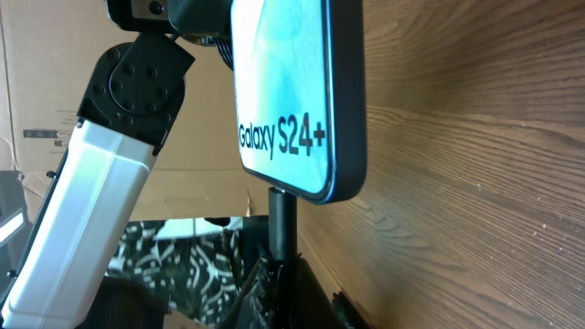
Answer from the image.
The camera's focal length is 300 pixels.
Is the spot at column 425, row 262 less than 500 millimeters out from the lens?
Yes.

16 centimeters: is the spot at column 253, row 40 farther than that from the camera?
No.

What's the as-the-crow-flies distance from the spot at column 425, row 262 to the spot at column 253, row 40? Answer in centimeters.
37.6 centimeters.

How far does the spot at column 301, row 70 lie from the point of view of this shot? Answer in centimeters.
6.1 centimeters.

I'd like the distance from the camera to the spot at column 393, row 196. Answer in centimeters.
43.5 centimeters.

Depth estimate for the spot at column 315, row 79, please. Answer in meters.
0.056 meters.

